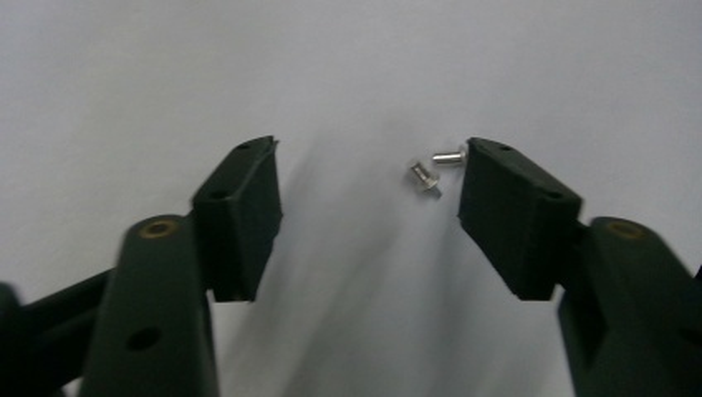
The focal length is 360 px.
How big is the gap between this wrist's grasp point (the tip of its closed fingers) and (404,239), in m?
0.029

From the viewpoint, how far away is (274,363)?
0.391 ft

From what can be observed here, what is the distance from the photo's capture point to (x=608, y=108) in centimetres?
13.4

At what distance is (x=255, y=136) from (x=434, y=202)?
0.066 m

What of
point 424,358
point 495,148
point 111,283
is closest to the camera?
point 111,283

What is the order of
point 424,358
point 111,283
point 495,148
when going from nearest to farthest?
point 111,283 < point 495,148 < point 424,358

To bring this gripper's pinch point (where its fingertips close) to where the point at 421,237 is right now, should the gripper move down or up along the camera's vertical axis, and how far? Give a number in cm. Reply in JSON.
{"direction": "down", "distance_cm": 1.8}

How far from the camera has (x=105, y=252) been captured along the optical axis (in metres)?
0.118

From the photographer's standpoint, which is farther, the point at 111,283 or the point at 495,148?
the point at 495,148

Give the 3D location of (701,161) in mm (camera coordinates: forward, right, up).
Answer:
(136, 133, 14)

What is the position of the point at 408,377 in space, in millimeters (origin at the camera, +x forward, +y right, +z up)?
(123, 19, -61)

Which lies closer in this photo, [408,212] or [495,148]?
[495,148]

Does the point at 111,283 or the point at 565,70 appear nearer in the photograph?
the point at 111,283

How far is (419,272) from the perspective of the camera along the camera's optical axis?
0.125 meters

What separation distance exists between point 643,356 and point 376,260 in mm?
80

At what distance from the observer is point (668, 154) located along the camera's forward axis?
13.5 cm

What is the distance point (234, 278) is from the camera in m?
0.080

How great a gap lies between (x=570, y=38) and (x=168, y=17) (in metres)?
0.147

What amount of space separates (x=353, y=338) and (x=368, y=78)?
0.090 m

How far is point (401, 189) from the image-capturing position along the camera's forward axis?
4.97 inches

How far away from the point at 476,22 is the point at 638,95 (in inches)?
2.68

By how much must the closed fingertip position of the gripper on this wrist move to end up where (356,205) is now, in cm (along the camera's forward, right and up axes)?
(1.7, -0.3, -0.7)

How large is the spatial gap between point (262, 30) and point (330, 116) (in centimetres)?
3.9

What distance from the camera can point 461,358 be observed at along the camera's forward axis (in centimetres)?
12.4

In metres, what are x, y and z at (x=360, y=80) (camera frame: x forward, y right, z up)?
(0.127, 0.003, 0.042)

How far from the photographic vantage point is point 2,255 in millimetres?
116

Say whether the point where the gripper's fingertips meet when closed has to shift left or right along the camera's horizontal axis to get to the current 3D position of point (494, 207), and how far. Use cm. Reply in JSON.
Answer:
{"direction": "right", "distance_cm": 3.3}
